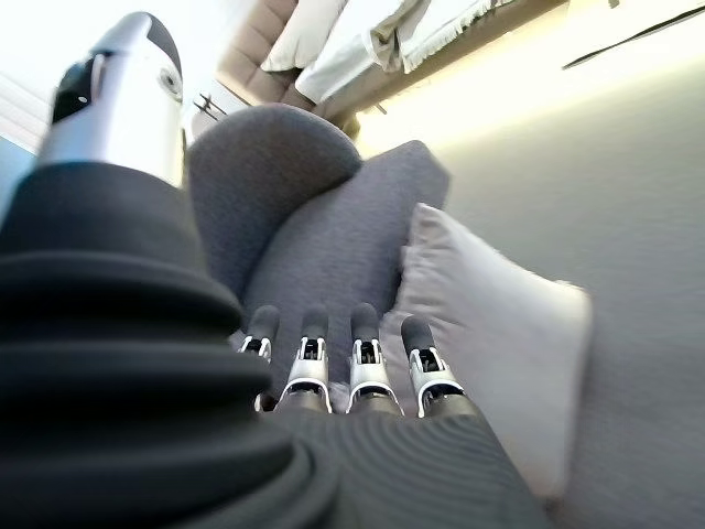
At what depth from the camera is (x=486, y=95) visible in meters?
1.320

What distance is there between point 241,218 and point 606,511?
3.403 ft

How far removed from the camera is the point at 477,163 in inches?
45.96

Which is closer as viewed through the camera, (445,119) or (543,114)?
(543,114)

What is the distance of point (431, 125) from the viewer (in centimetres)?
150.3

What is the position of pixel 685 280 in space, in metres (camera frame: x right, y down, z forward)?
(0.620, 0.066, 0.603)

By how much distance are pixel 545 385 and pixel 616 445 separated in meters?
0.149

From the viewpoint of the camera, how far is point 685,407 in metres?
0.524

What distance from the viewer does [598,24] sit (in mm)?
1036

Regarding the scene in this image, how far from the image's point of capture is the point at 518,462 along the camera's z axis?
0.557 metres

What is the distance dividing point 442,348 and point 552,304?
0.793ft

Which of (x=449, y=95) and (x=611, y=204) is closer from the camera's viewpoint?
(x=611, y=204)

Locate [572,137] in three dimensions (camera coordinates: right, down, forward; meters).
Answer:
(0.655, -0.281, 0.936)

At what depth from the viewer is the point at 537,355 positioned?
566 millimetres

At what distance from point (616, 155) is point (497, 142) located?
367 millimetres

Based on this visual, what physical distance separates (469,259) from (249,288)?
66.1 centimetres

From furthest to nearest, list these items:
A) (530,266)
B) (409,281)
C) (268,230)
(268,230)
(530,266)
(409,281)

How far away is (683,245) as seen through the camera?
630mm

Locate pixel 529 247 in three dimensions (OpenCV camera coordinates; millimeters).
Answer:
(500, 12, 861)

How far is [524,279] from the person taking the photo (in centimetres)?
63.0

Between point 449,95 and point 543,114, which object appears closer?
point 543,114

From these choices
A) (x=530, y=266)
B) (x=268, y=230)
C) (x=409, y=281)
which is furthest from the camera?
(x=268, y=230)

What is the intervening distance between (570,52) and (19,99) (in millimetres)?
2130
